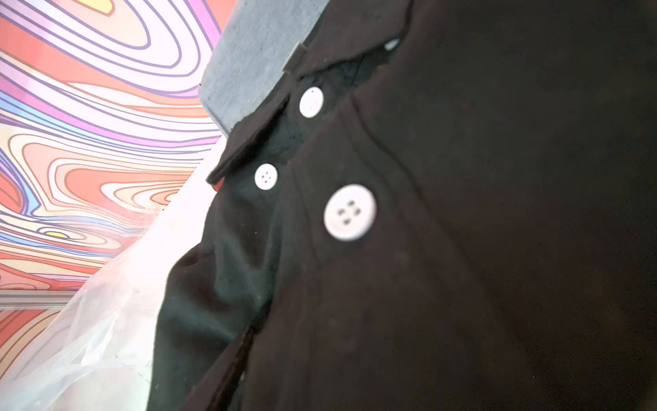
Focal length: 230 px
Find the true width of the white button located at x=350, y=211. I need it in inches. Somewhere near 0.6 inches.
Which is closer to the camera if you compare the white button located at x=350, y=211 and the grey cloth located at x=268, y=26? The white button.
